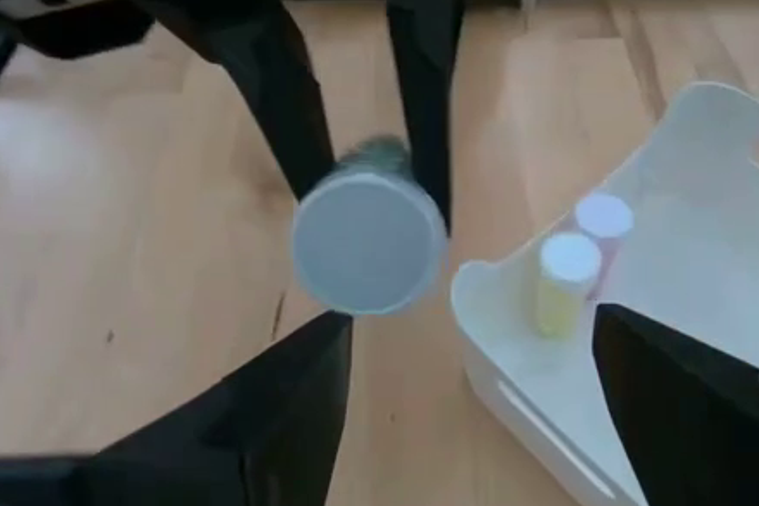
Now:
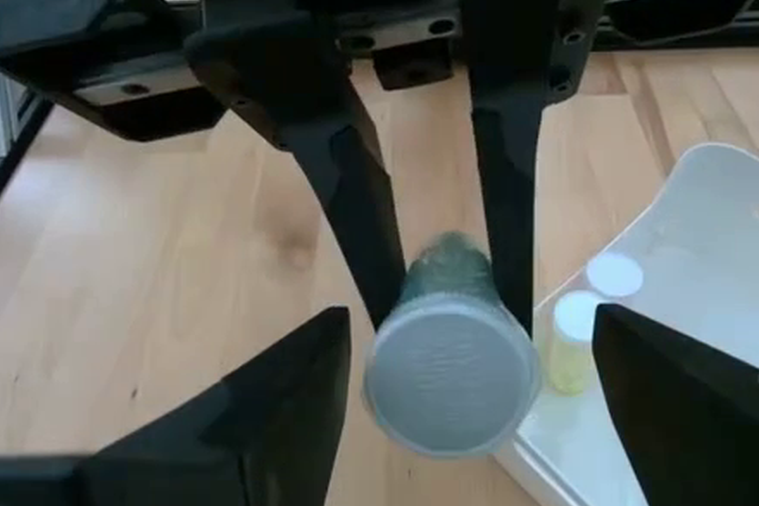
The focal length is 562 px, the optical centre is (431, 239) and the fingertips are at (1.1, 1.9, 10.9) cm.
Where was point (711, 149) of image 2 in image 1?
[705, 88]
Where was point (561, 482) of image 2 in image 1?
[547, 422]
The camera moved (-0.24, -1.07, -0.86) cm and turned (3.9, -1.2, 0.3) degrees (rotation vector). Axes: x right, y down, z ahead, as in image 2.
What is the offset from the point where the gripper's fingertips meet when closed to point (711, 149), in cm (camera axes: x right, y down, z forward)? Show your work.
Match in image 1: (705, 88)
Lens distortion: small
Without the rotation = (705, 88) rotated by (-3.9, 1.2, -0.3) degrees = (715, 126)
Parallax in y = 126 − 149 = -23 px
Pixels from centre = 126 − 239 = -113 px
Depth = (focal length × move down − pixels from centre × move ahead) ÷ parallax = (562 × (-1.07) − (-113) × (-0.86)) ÷ (-23) = (-601.34 − 97.18) ÷ (-23) = -698.52 ÷ (-23) = 30.4 cm
Right of the camera = (x − centre x) × depth ÷ focal length = (711 − 431) × 30.4 ÷ 562 = 15.1 cm
Down from the camera = (y − centre y) × depth ÷ focal length = (149 − 239) × 30.4 ÷ 562 = -4.9 cm
From the fingertips = (right, down, depth) − fingertips = (15.1, -4.9, 30.4) − (1.1, 1.9, 10.9) = (14.0, -6.8, 19.5) cm
If I closed now, would that point be between the fingertips? no
